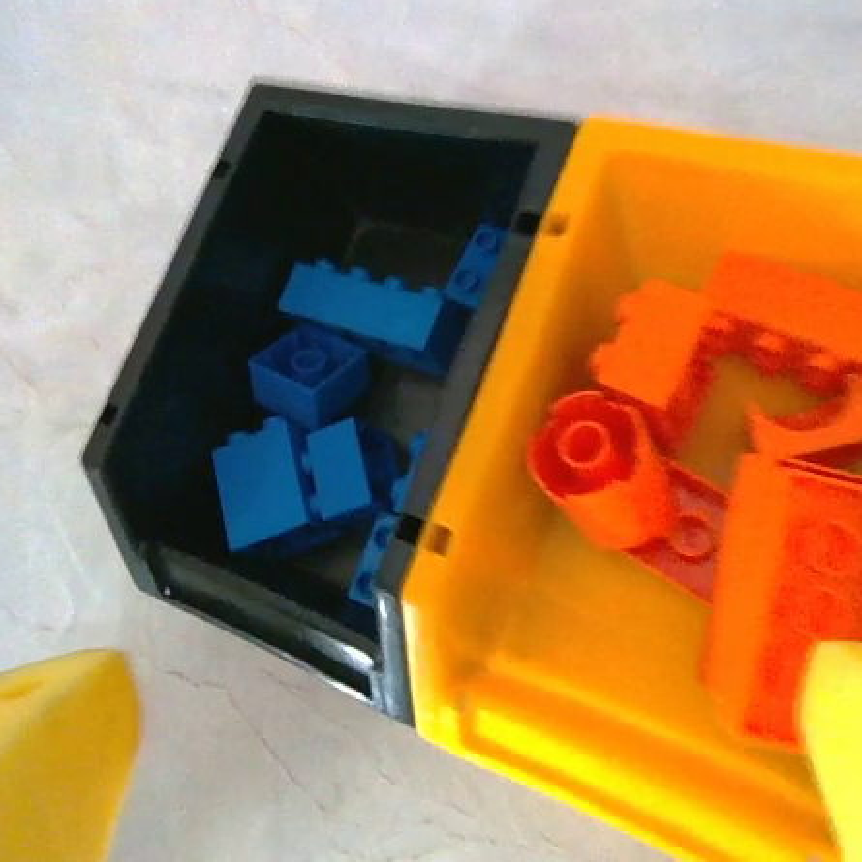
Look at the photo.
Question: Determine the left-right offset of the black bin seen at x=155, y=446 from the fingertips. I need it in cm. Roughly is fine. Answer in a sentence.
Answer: The lateral move that lines the hand up with the black bin seen at x=155, y=446 is 10 centimetres to the left.

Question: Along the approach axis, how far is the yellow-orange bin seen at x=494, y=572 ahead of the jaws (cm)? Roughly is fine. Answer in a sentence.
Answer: Looking down the gripper's axis, the fingertips are behind the yellow-orange bin seen at x=494, y=572 by 10 centimetres.

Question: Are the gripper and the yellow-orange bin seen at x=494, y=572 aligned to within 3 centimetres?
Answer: No

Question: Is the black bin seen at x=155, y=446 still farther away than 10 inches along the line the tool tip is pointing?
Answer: No

